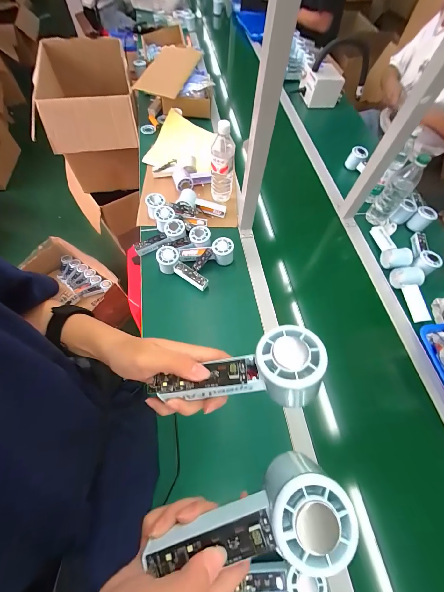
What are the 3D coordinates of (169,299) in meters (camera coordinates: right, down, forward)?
(-0.154, 0.011, 0.728)

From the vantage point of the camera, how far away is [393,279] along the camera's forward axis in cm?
67.2

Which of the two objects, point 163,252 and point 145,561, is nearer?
point 145,561

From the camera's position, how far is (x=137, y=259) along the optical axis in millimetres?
889

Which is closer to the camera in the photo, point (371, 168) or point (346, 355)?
point (371, 168)

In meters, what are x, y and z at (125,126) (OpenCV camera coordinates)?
(-0.372, -0.653, 0.947)

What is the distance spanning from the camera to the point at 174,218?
68.8 centimetres

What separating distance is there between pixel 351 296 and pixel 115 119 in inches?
46.15

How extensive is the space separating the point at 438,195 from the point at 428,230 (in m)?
1.279

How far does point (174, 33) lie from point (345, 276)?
1397 millimetres

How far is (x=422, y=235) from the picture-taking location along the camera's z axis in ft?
2.434

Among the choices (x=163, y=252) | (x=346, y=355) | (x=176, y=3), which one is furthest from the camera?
(x=176, y=3)

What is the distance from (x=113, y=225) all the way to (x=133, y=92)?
0.573 meters

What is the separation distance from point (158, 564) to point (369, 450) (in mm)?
964

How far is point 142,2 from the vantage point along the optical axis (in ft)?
4.673

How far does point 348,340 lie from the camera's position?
1054 millimetres

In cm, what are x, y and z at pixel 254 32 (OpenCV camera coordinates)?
(19.4, -157.6, 147.2)

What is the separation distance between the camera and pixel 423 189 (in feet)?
5.355

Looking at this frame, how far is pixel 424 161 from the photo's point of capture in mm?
627

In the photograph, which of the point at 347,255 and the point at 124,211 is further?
the point at 124,211

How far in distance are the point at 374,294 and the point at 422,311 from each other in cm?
34.4

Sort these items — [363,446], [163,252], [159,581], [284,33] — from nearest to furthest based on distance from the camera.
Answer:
1. [159,581]
2. [284,33]
3. [163,252]
4. [363,446]

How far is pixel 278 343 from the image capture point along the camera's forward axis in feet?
0.711
